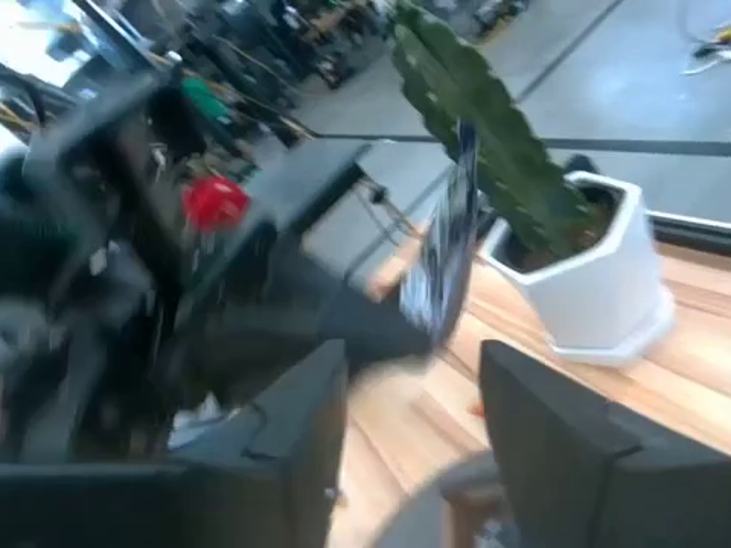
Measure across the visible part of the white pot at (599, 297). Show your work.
Physical span ≈ 11.6 cm
Edge pixels: (538, 311), (649, 228)
Span in pixels = √((649 − 538)² + (311 − 228)²) = 139 px
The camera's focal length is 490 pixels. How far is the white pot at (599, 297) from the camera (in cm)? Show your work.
Depth = focal length × physical span ÷ span in pixels = 490 × 11.6 ÷ 139 = 40.9 cm
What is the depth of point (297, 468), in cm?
6.0
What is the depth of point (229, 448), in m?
0.060
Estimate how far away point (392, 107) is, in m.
4.550
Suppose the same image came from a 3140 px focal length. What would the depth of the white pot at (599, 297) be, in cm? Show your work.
Depth = focal length × physical span ÷ span in pixels = 3140 × 11.6 ÷ 139 = 262.0 cm
